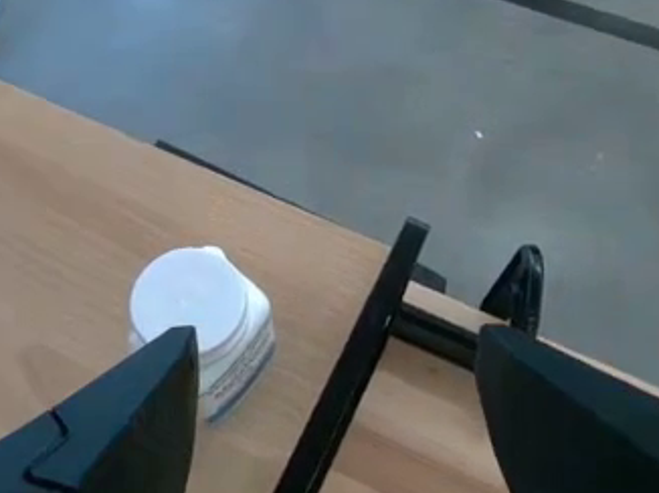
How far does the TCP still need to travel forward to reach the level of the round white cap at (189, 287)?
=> Around 10.8 cm.
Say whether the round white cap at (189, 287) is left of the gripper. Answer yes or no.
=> Yes.
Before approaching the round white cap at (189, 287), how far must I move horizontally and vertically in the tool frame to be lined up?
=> 4.3 cm to the left and 3.7 cm down.
